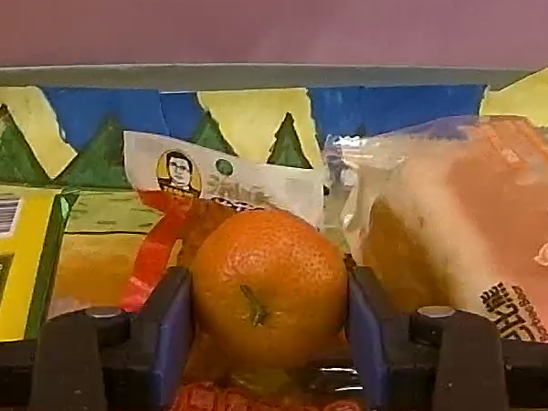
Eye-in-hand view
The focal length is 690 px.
Input: Tell me how far into the scene the tangerine seen at <269, 283> sits, measured from the camera.
[1] 7.5 centimeters
[2] 13.5 centimeters
Output: [2]
Input: How much jaw opening does the tangerine seen at <269, 283> require?
[1] 6.1 centimeters
[2] 3.2 centimeters
Output: [2]
